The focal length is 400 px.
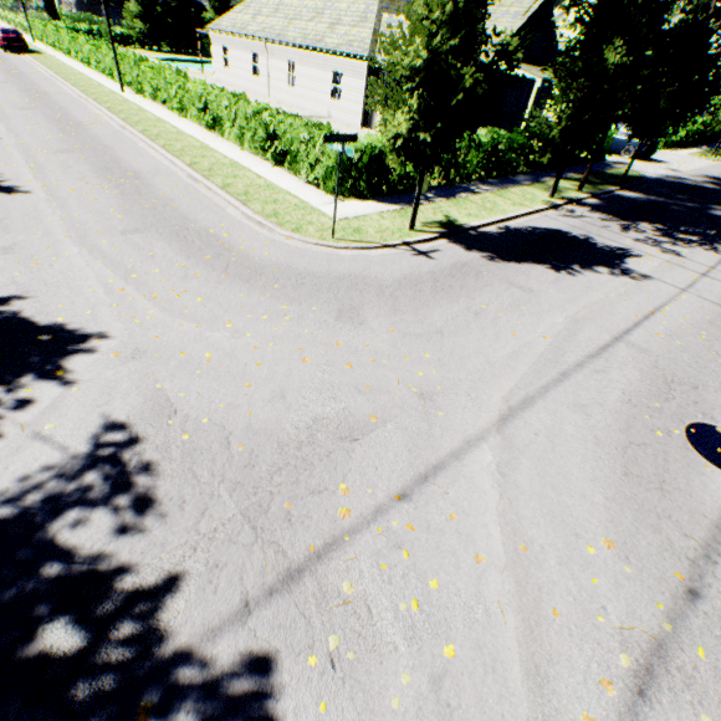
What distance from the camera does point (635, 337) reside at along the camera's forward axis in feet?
28.5

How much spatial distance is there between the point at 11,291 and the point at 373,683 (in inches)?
339

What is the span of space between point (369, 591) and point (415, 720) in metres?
1.03

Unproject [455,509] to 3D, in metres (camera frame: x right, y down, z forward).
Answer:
(1.15, 1.81, 4.94)

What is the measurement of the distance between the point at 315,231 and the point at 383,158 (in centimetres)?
441

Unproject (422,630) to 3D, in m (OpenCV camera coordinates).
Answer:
(0.58, 2.59, 3.90)

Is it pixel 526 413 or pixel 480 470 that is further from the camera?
pixel 526 413

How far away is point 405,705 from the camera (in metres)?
3.45

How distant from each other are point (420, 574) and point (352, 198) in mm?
11901

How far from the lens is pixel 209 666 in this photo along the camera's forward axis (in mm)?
3453

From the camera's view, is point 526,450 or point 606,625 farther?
point 526,450

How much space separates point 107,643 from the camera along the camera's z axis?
3.47 metres

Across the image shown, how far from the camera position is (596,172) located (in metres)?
20.9

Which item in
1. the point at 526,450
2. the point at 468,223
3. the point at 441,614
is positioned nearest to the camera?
the point at 441,614

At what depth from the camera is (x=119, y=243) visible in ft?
29.9

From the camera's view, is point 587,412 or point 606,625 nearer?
point 606,625

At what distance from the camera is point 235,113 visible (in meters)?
17.1

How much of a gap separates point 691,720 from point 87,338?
869 cm

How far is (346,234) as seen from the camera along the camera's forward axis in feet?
35.6

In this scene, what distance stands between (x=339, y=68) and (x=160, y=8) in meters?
42.2

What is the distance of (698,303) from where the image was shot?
1028 cm

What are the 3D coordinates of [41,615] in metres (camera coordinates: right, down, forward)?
(-2.90, 2.32, 3.55)

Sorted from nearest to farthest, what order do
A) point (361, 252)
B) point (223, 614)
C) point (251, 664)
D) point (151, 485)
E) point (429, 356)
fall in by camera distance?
point (251, 664)
point (223, 614)
point (151, 485)
point (429, 356)
point (361, 252)
